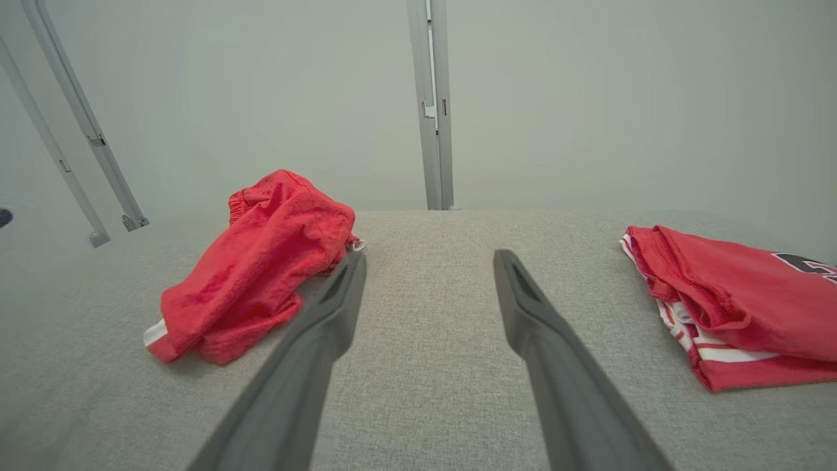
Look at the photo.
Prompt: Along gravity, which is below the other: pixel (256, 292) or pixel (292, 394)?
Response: Pixel (256, 292).

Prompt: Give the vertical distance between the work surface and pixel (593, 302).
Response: 0.000 m.

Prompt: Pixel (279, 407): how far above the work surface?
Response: 0.162 m.

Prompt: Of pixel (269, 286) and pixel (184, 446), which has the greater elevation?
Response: Pixel (269, 286).

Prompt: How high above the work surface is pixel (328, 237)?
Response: 0.066 m.

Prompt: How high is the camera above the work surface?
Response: 0.218 m.

